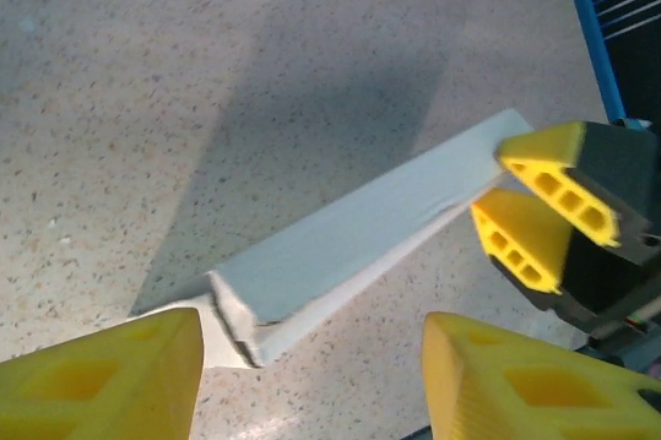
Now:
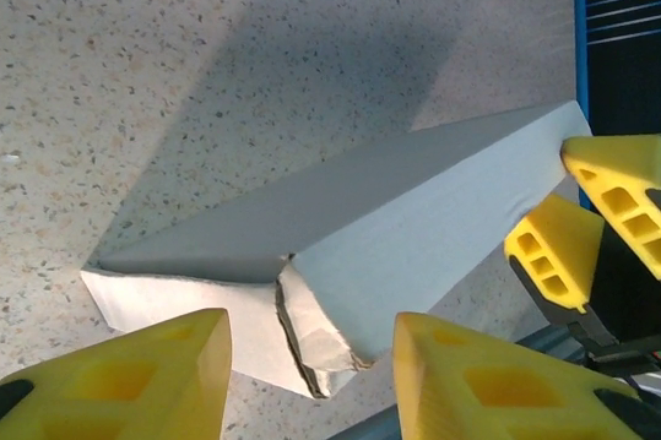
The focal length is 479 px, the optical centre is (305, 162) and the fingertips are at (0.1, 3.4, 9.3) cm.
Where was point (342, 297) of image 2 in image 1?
[252, 289]
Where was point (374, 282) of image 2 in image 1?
[281, 278]
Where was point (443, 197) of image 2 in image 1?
[351, 210]
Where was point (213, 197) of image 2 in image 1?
[228, 247]
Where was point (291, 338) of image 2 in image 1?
[228, 324]
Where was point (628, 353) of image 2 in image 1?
[611, 325]
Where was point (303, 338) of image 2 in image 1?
[234, 321]
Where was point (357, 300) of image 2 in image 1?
[265, 291]
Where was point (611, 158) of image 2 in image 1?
[534, 149]
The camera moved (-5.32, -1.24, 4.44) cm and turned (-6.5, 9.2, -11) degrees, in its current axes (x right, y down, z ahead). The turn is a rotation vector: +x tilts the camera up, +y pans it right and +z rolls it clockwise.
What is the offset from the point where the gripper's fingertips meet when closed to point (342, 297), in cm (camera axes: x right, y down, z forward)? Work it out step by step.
In image 1: (252, 289)
Lens distortion: small
Corrected for the turn = (252, 289) rotated by (6.5, -9.2, 11) degrees = (156, 216)
Parallax in x = 156 - 342 = -186 px
Pixels from centre = 156 - 305 = -149 px
Depth = (focal length · move right - pixels from centre · move ahead) / parallax = (479 · (-5.32) - (-149) · 4.44) / (-186) = (-2548.28 - (-661.56)) / (-186) = -1886.72 / (-186) = 10.1 cm
Right of the camera = (x - centre x) · depth / focal length = (342 - 305) · 10.1 / 479 = 0.8 cm
Down from the camera = (y - centre y) · depth / focal length = (297 - 162) · 10.1 / 479 = 2.8 cm
Offset = (right, down, depth) - fingertips = (0.8, 2.8, 10.1) - (0.1, 3.4, 9.3) = (0.7, -0.6, 0.8) cm
Would the fingertips close on that exact spot? maybe
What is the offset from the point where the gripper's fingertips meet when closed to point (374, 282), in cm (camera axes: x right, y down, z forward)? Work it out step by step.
In image 1: (281, 278)
Lens distortion: small
Corrected for the turn = (281, 278) rotated by (6.5, -9.2, 11) degrees = (187, 210)
Parallax in x = 187 - 374 = -187 px
Pixels from centre = 187 - 305 = -118 px
Depth = (focal length · move right - pixels from centre · move ahead) / parallax = (479 · (-5.32) - (-118) · 4.44) / (-187) = (-2548.28 - (-523.92)) / (-187) = -2024.36 / (-187) = 10.8 cm
Right of the camera = (x - centre x) · depth / focal length = (374 - 305) · 10.8 / 479 = 1.6 cm
Down from the camera = (y - centre y) · depth / focal length = (282 - 162) · 10.8 / 479 = 2.7 cm
Offset = (right, down, depth) - fingertips = (1.6, 2.7, 10.8) - (0.1, 3.4, 9.3) = (1.5, -0.7, 1.5) cm
Would the fingertips close on that exact spot? no
